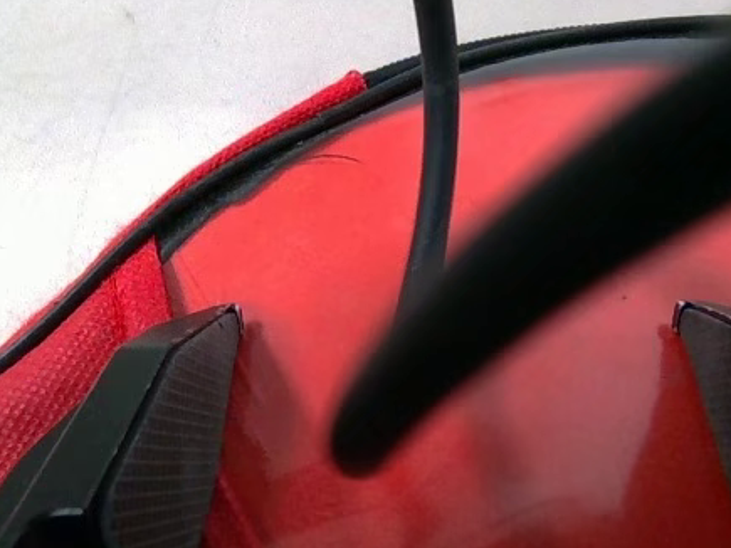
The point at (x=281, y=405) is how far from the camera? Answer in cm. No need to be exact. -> 10
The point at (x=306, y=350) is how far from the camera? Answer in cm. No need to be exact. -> 10
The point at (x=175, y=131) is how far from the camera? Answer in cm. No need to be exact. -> 14
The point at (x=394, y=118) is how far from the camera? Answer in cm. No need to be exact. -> 13
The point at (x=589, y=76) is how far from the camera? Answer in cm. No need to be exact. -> 13
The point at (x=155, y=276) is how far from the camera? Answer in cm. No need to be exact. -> 11
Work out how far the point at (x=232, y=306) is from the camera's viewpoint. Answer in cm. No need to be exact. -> 10
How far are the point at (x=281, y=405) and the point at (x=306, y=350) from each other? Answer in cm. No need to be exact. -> 1
